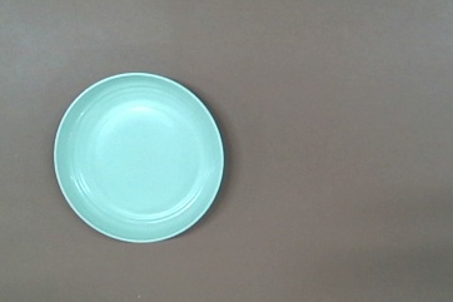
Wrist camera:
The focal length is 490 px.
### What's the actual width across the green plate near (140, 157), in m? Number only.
0.199

